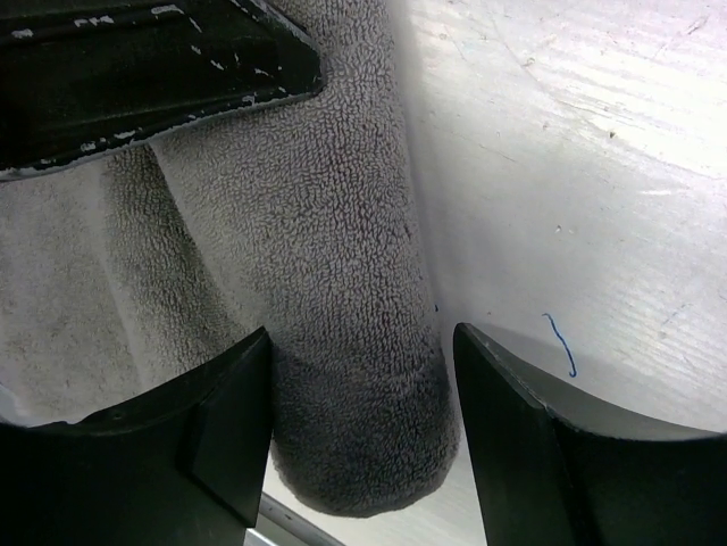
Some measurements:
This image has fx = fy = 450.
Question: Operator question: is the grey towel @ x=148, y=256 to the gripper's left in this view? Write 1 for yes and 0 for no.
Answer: 1

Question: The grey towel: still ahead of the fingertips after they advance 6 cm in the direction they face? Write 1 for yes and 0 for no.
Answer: 0

